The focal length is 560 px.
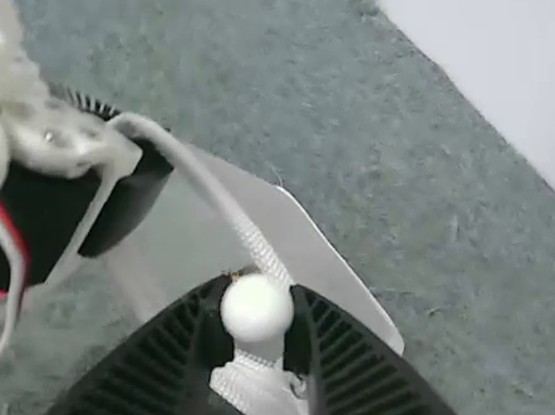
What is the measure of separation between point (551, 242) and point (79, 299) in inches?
12.12

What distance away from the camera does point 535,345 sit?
0.35 m

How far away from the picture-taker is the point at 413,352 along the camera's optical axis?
1.073 ft

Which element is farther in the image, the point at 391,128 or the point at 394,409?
the point at 391,128

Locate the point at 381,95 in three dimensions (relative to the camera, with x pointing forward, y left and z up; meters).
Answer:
(0.416, -0.077, 0.083)

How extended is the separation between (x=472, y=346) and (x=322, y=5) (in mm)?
279

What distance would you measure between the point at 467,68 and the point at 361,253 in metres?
0.19

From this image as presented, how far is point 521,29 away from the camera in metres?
0.41

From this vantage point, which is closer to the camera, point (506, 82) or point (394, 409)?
point (394, 409)

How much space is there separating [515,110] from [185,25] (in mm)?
253

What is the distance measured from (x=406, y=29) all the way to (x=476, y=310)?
0.775 ft

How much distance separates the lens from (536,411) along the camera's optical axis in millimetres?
329

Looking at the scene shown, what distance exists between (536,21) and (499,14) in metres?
0.03

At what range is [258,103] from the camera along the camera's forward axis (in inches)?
15.15

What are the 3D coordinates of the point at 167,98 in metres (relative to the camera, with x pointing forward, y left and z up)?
(0.369, 0.072, 0.071)

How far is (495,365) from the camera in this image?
0.34 m

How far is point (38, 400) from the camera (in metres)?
0.28

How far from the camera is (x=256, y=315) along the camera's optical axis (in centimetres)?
11.6

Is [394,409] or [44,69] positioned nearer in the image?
[394,409]

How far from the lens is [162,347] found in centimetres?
10.1

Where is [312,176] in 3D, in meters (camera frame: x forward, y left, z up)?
(0.368, -0.023, 0.020)
